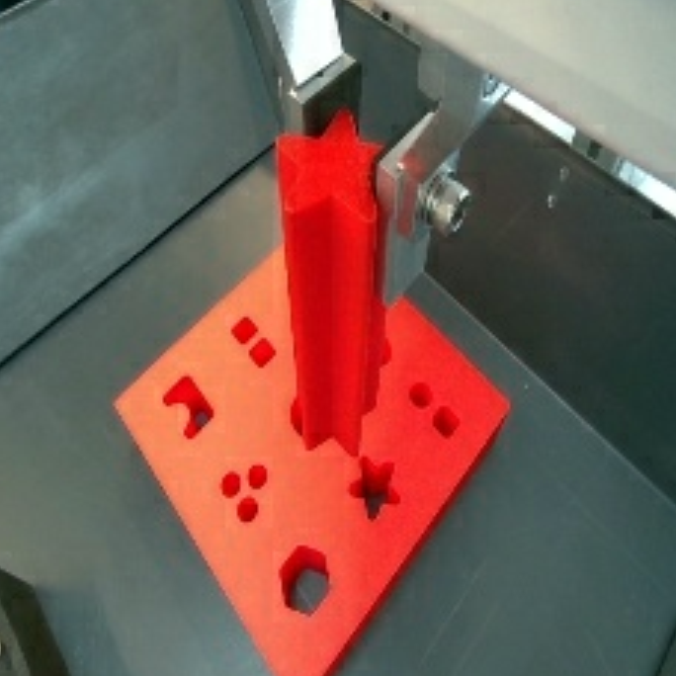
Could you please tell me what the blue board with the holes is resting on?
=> The board is red, on a grey surface.
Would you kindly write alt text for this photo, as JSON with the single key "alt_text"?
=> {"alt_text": "Metal gripper jaws holding a red star-shaped peg over a red board with shaped holes"}
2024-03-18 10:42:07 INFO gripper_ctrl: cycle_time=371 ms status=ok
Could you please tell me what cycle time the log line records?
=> The log line records a cycle time of 371 ms.
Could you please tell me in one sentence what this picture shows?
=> A metal gripper is holding a long red star-shaped peg above a red board with variously shaped holes, on a grey surface.
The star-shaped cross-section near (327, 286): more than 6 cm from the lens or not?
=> Yes
